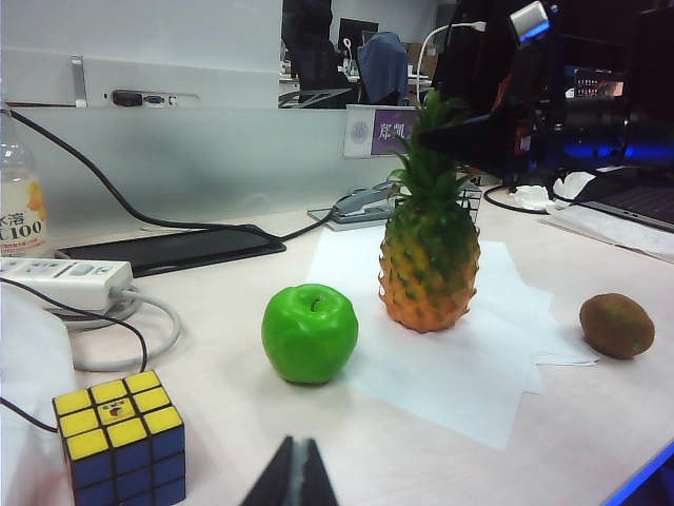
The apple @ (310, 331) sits 0.268 m from the gripper's fingertips.
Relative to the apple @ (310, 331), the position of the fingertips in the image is lower.
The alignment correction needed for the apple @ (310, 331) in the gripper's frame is 0.020 m left and 0.147 m down.
